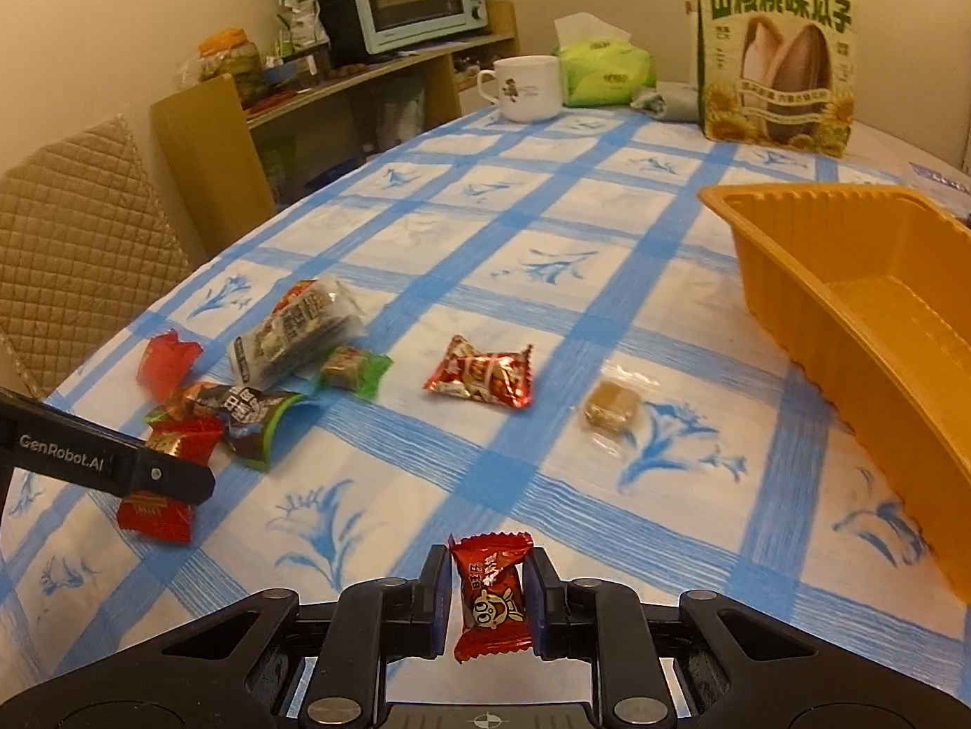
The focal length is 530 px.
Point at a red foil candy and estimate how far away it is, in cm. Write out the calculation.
Location: (480, 369)
Edges: (438, 365), (531, 378)
Span in pixels = √((531 − 438)² + (378 − 365)²) = 94 px
Physical span ≈ 4.8 cm
Depth = focal length × physical span ÷ span in pixels = 530 × 4.8 ÷ 94 = 27.1 cm
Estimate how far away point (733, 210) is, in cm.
22.9
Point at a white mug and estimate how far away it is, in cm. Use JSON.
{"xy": [523, 87], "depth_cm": 53.9}
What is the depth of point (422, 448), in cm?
24.2
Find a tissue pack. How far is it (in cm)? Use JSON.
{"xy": [599, 68], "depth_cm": 57.6}
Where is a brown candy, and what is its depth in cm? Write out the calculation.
Location: (610, 406)
Edges: (587, 398), (636, 419)
Span in pixels = √((636 − 587)² + (419 − 398)²) = 53 px
Physical span ≈ 2.4 cm
Depth = focal length × physical span ÷ span in pixels = 530 × 2.4 ÷ 53 = 24.0 cm
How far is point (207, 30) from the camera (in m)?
0.82
